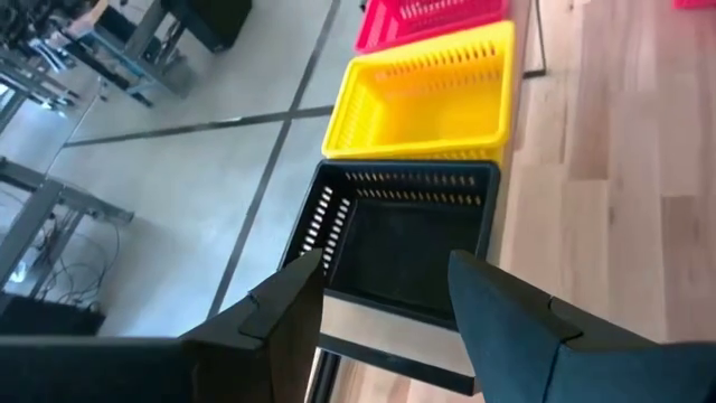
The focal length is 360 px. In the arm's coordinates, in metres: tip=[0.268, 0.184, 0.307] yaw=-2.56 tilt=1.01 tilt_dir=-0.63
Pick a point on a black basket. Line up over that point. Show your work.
Black basket: pixel (404, 237)
Where the gripper would land: (538, 379)
Gap right in the image ≈ -0.061 m
Gap up in the image ≈ 0.096 m
Image right, in the arm's axes = (cos(yaw), sin(yaw)) = (cos(-2.56), sin(-2.56)) = (-0.836, -0.549)
Image up, in the arm's axes = (-sin(yaw), cos(yaw)) = (0.549, -0.836)
Move = gap right * image right + gap up * image up = -0.061 * (-0.836, -0.549) + 0.096 * (0.549, -0.836) = (0.104, -0.047) m
Goal = tip + move = (0.268, 0.184) + (0.104, -0.047) = (0.372, 0.137) m
Length of the move = sqrt(0.104^2 + (-0.047)^2) = 0.114 m
Lined up before moving (within 0.02 m)? 0.114 >= 0.02, so no
